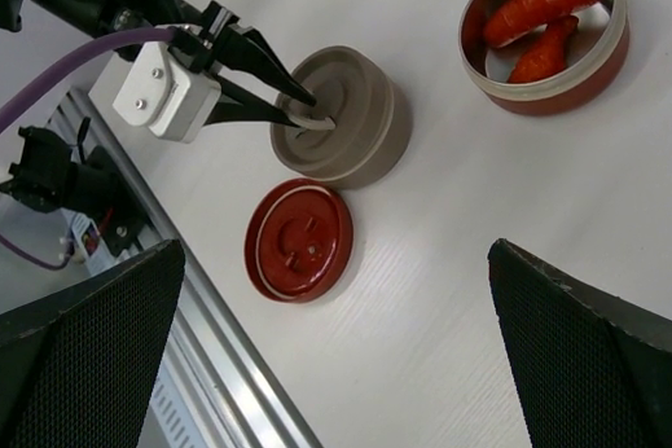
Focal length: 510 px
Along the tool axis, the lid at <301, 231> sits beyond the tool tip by 7.6 inches.
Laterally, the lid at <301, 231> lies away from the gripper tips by 1.5 inches left.
